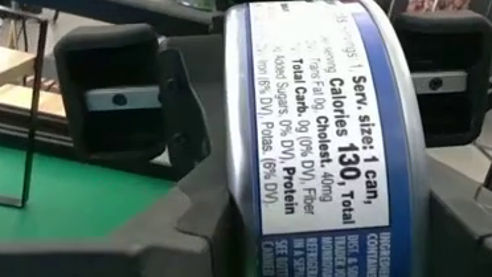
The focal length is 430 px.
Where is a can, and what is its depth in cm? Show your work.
Pixel: (324, 131)
Edge pixels: (228, 161), (425, 151)
Apparent span = √((425 - 228)² + (161 - 151)²) = 197 px
Actual span ≈ 3.5 cm
Distance from the camera = focal length · actual span / apparent span = 430 · 3.5 / 197 = 7.6 cm
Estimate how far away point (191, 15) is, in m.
0.776
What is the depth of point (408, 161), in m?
0.075
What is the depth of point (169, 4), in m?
0.790
